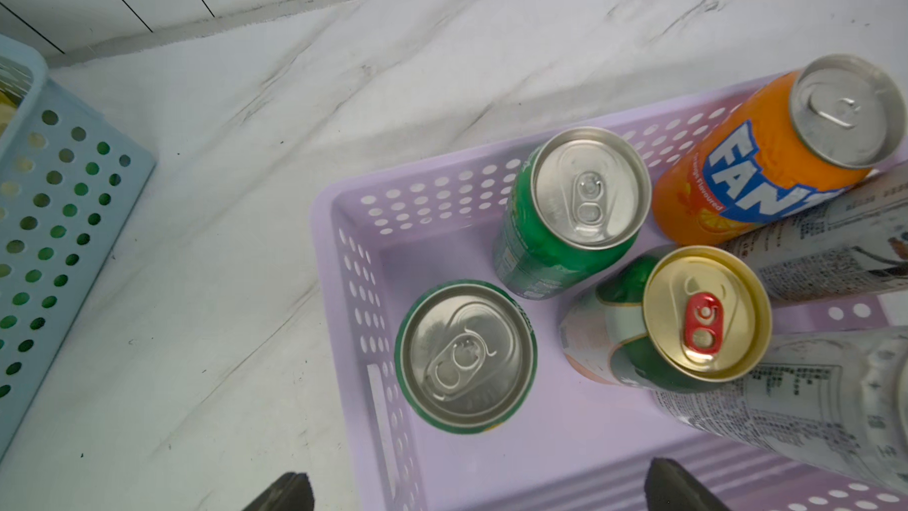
Q1. If I want the jaws centered on the lilac basket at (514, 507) vertically in the wrist view, how far up or down do I go?
A1. Down: 140 millimeters.

Q2. What's the approach-axis offset to the adjacent orange Fanta can at (807, 136) from the fingertips?
A2. 101 millimeters.

Q3. the move, not forward, that aims the claw at the gold-topped can at (670, 327)?
A3. Right: 88 millimeters, then up: 12 millimeters.

Q4. How far must I push the gripper forward so the fingertips line up with the gold-topped can at (670, 327)?
A4. 56 millimeters.

Q5. Before grasping the adjacent orange Fanta can at (807, 136), what lateral and vertical alignment move is needed?
A5. Right: 156 millimeters, then up: 79 millimeters.

Q6. From the wrist camera view, is the green can at (574, 217) on the gripper's left side?
A6. No.

Q7. teleop check: sideways distance from claw to the lilac basket?
A7. Right: 38 millimeters.

Q8. Robot, how far up or down in your own frame do you need to shift to line up with the green can at (574, 217)?
A8. Up: 49 millimeters.

